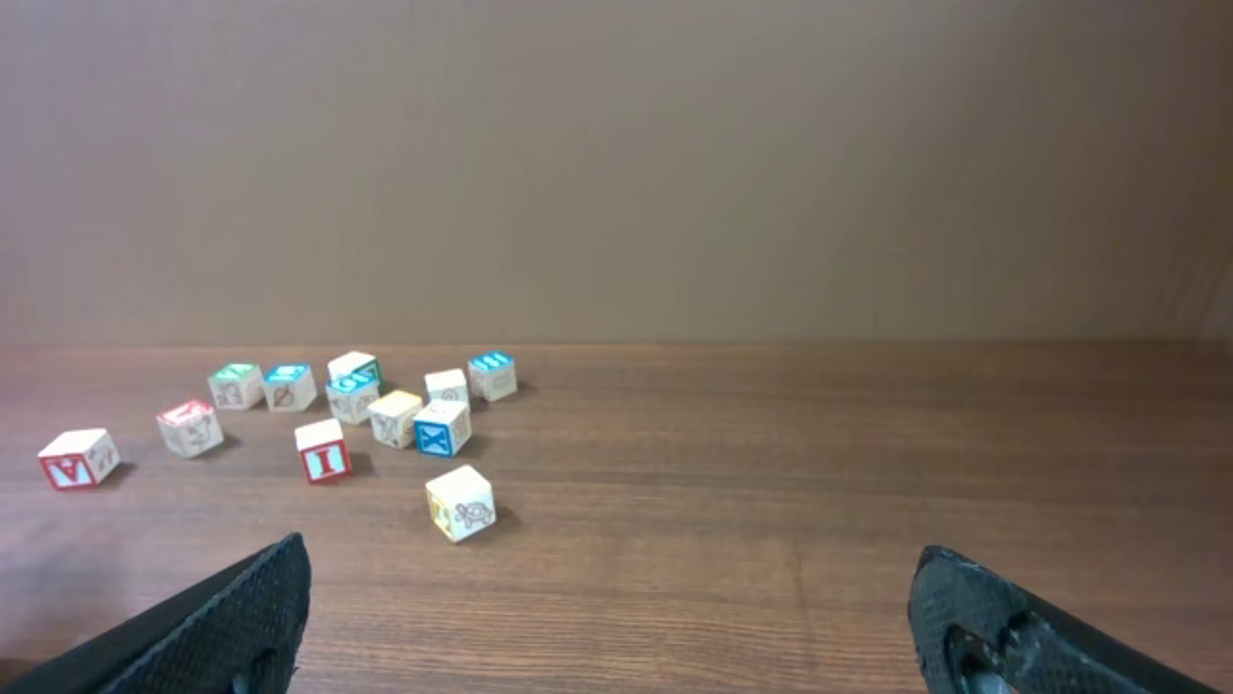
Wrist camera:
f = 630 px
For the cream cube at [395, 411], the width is 3.6 centimeters.
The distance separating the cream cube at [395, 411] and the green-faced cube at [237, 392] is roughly 17.2 centimeters.
